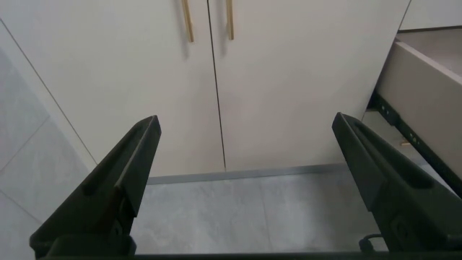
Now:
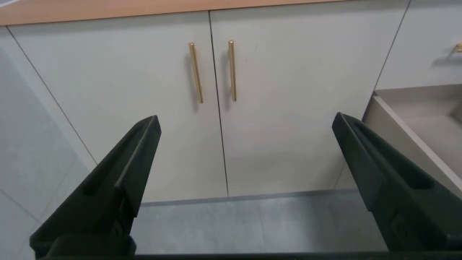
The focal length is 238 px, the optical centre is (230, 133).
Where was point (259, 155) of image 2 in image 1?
[260, 118]
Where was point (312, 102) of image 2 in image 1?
[324, 47]
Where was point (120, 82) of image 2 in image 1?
[91, 13]
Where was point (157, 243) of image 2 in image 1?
[145, 224]
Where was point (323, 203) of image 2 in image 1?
[331, 181]
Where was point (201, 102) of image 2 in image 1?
[191, 41]
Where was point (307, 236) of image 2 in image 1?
[315, 215]
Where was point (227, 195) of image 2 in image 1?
[225, 170]
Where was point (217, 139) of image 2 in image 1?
[212, 96]
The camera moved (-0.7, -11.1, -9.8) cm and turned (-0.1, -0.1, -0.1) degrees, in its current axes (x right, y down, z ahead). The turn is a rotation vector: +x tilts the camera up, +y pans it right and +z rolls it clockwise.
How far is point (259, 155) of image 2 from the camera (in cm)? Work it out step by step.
Match in image 1: (260, 118)
Lens distortion: small
With the camera's turn undone = (260, 118) rotated by (0.1, 0.1, 0.1) degrees = (260, 118)
Disparity in y = 118 − 155 = -37 px
Pixels from centre = 118 − 133 = -15 px
Depth = (focal length × move down − pixels from centre × move ahead) ÷ disparity = (238 × (-11.1) − (-15) × (-9.8)) ÷ (-37) = (-2641.8 − 147) ÷ (-37) = -2788.8 ÷ (-37) = 75.4 cm
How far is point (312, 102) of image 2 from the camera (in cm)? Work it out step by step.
Match in image 1: (324, 47)
Lens distortion: small
With the camera's turn undone = (324, 47) rotated by (0.1, 0.1, 0.1) degrees = (325, 47)
Disparity in y = 47 − 102 = -55 px
Pixels from centre = 47 − 133 = -86 px
Depth = (focal length × move down − pixels from centre × move ahead) ÷ disparity = (238 × (-11.1) − (-86) × (-9.8)) ÷ (-55) = (-2641.8 − 842.8) ÷ (-55) = -3484.6 ÷ (-55) = 63.4 cm
